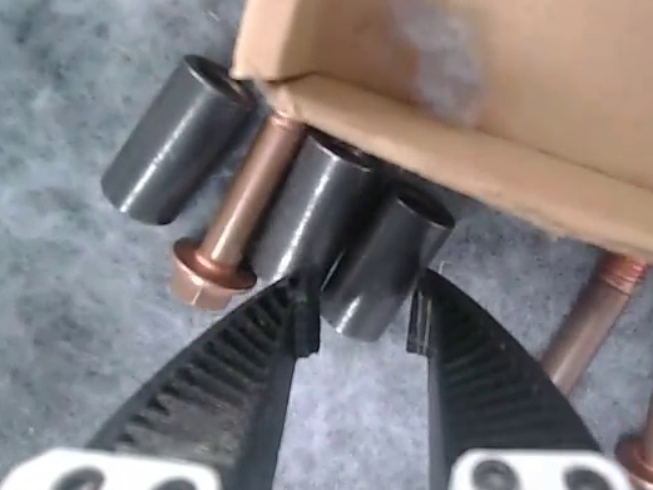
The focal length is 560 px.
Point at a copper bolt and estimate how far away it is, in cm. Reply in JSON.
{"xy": [231, 226], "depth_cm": 13.4}
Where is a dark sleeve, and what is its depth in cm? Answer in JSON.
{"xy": [381, 258], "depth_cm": 13.3}
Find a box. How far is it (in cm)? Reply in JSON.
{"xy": [488, 163], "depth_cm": 10.5}
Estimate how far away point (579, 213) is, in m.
0.096
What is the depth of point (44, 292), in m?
0.157
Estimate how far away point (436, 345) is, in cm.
10.5
